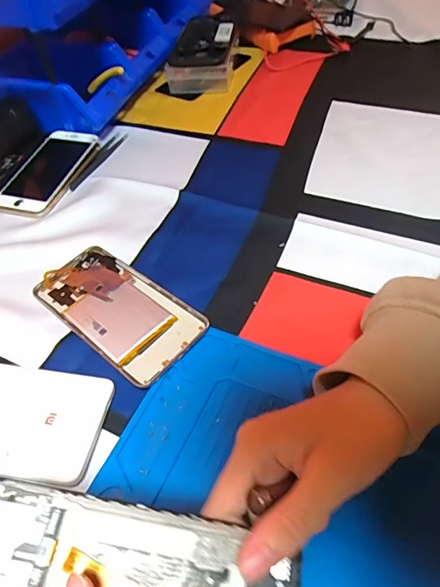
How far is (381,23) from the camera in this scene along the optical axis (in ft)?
2.257

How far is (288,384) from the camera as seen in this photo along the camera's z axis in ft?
1.002

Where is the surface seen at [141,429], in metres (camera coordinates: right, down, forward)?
(-0.053, 0.092, 0.295)

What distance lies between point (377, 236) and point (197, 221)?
170 millimetres

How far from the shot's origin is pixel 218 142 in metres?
0.512

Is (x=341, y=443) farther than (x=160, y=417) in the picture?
No

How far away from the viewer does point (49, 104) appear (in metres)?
0.511

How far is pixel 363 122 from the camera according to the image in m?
0.509

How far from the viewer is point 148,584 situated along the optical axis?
18.5 cm

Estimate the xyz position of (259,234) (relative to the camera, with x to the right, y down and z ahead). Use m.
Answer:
(0.037, -0.056, 0.406)

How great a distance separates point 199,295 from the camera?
14.48 inches

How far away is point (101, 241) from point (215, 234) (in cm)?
10.9

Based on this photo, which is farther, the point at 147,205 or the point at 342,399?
the point at 147,205

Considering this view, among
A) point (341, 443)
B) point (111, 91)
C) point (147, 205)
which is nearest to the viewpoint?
point (341, 443)

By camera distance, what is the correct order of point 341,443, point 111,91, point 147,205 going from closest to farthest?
1. point 341,443
2. point 147,205
3. point 111,91

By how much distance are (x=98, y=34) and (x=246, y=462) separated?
626 millimetres

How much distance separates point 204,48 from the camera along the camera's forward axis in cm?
58.9

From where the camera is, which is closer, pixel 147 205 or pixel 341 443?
pixel 341 443

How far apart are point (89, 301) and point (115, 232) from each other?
3.50 inches

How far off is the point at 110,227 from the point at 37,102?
210 mm

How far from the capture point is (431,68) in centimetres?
66.2

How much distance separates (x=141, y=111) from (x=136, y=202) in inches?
7.69

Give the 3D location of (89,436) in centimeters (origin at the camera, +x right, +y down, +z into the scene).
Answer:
(-8.6, 9.5, 28.7)
